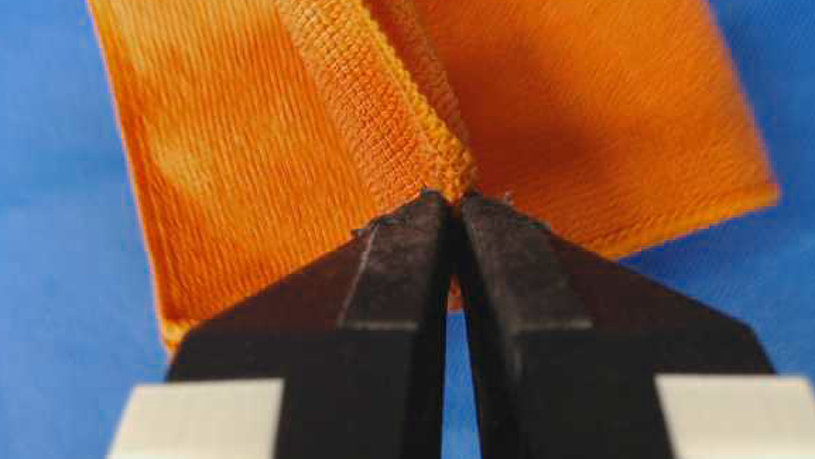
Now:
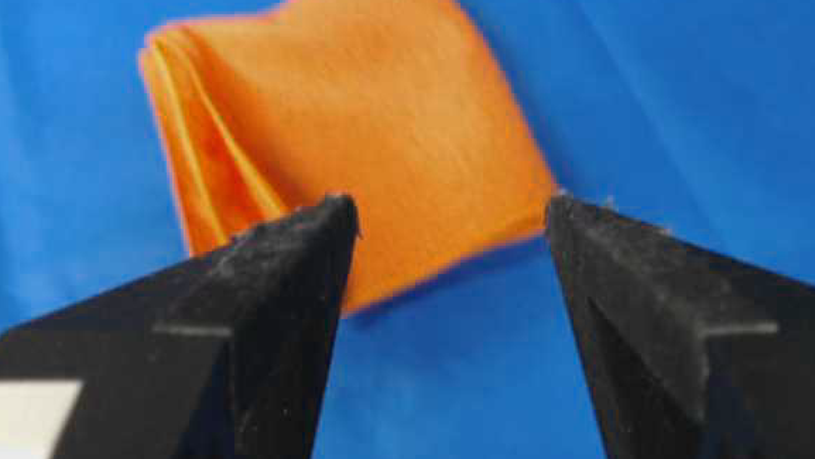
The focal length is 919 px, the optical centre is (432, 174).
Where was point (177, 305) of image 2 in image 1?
on the gripper
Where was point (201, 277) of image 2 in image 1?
on the gripper
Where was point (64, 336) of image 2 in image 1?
on the gripper
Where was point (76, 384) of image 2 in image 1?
on the gripper
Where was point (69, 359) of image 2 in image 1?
on the gripper
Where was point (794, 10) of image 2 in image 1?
out of view
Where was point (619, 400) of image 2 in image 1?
on the gripper
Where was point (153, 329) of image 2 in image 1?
on the gripper
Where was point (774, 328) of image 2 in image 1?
on the gripper
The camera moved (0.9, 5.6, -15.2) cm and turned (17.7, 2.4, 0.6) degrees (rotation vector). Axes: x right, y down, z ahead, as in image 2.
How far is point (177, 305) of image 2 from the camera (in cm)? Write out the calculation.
Same point in image 1: it moves with the camera, so can't triangulate
Estimated depth ≈ 9.1 cm
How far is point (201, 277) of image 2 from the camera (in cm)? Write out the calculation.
Same point in image 1: it moves with the camera, so can't triangulate
Estimated depth ≈ 10.1 cm
